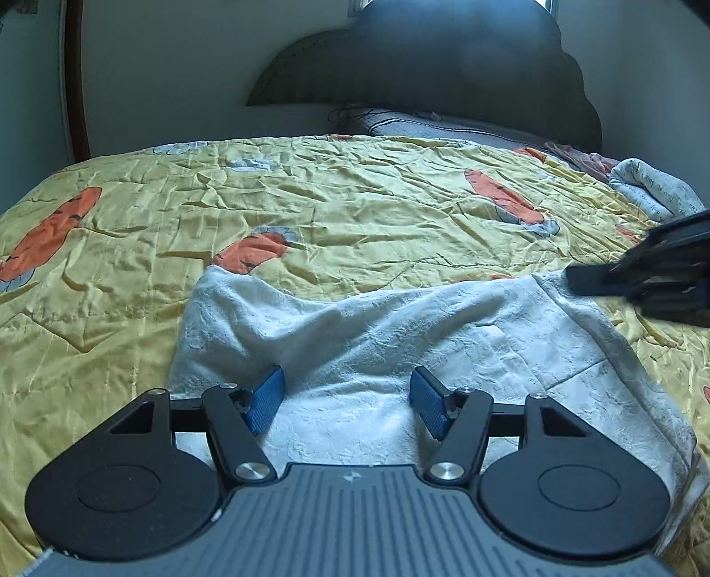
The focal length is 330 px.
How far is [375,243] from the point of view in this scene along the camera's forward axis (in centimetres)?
27.8

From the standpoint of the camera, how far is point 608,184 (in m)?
0.810

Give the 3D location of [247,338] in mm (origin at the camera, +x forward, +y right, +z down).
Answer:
(138, -45, 17)

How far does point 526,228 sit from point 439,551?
14.81 inches

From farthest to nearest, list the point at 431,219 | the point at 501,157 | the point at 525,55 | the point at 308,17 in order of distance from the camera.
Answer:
1. the point at 525,55
2. the point at 308,17
3. the point at 501,157
4. the point at 431,219

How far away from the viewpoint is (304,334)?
0.473 ft

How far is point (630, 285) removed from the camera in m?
0.152

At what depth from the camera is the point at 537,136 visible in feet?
4.394

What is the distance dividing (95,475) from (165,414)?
0.102 feet

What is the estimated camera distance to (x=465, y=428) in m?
0.079

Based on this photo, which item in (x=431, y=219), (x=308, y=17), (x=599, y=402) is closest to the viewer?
(x=599, y=402)

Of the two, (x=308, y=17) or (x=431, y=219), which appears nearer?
(x=431, y=219)

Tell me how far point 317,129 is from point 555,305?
48.21 inches

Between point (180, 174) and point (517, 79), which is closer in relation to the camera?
point (180, 174)

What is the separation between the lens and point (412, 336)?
160 mm

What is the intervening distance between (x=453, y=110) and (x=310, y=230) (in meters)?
1.309

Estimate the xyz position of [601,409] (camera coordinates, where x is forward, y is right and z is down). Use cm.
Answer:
(13.2, 13.4, 5.9)

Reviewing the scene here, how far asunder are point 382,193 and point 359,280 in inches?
6.65

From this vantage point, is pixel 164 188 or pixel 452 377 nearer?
pixel 452 377

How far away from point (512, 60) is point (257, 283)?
5.421 ft

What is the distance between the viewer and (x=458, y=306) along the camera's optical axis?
0.173m

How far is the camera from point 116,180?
1.175 ft

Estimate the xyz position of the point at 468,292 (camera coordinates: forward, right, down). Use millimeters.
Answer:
(182, 68, -4)
